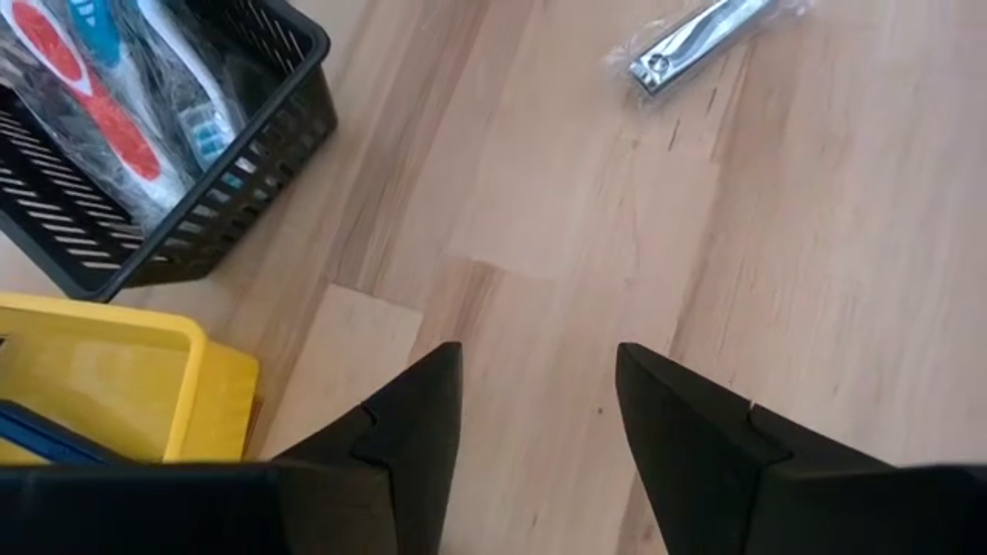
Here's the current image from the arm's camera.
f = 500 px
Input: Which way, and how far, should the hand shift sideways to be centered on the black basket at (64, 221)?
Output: Something like 6.4 in left.
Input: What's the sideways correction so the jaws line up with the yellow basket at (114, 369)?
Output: For the yellow basket at (114, 369): 6.4 in left.
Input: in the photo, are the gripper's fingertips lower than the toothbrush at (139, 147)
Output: Yes.
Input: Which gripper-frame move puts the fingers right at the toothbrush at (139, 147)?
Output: Looks like 5.2 in left, 1.6 in up and 3.0 in forward.
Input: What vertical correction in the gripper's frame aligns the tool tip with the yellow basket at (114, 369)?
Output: The up/down move of the end effector in its own frame that lines it up with the yellow basket at (114, 369) is 1.8 in down.
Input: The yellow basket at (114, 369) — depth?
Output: It's about 7.8 in away.
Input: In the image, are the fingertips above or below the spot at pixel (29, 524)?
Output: In the image, the fingertips are above the spot at pixel (29, 524).
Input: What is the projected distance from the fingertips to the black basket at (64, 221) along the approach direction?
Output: Still 2.9 in.
